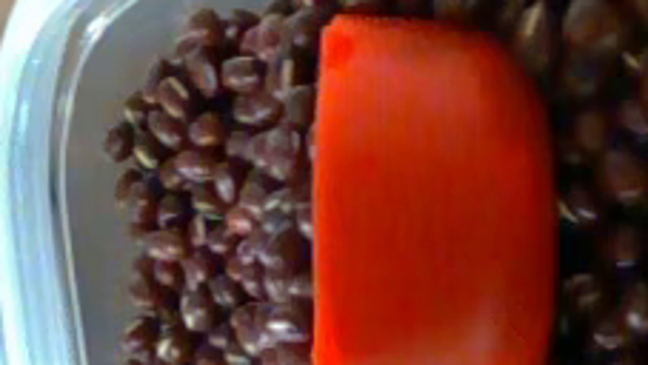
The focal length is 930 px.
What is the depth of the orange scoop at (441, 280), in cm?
10.8
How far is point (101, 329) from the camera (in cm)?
17.1
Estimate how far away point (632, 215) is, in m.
0.106
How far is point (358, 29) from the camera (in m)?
0.112
